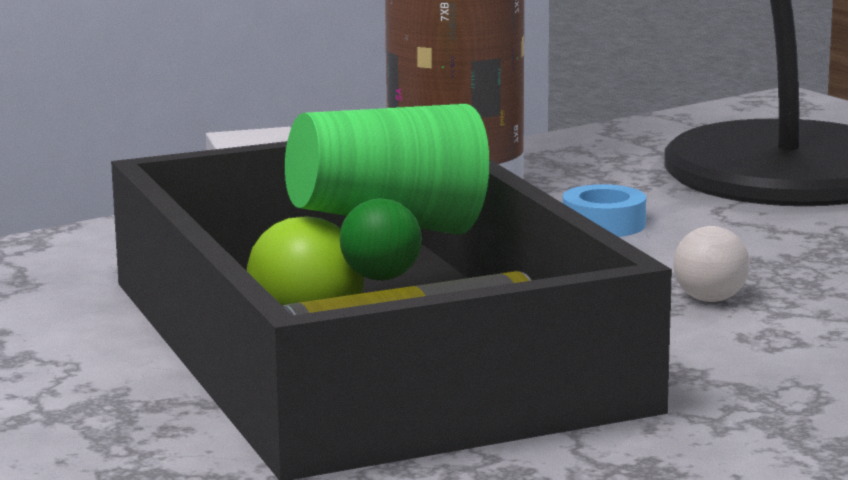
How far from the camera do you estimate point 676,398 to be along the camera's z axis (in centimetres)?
102.0

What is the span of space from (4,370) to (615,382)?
32.2 cm

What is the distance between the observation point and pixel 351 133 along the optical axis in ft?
3.49

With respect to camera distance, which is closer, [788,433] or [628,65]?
[788,433]

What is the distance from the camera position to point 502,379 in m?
0.96

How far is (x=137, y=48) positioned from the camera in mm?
1682

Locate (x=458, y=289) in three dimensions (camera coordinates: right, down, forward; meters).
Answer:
(0.017, 0.025, 1.013)

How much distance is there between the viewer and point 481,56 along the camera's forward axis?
1.26 m

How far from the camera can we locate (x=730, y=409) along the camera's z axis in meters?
1.01

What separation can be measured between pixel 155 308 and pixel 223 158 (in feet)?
0.37

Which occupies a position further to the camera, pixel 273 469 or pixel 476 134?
pixel 476 134

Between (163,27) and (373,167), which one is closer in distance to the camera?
(373,167)

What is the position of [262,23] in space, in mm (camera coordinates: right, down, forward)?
(-138, -185, 1744)

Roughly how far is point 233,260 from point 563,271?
0.18m

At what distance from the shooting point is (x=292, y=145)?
1090 mm

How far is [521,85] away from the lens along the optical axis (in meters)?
1.29

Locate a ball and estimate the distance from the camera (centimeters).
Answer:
(380, 239), 104.2 centimeters

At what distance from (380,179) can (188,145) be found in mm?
692
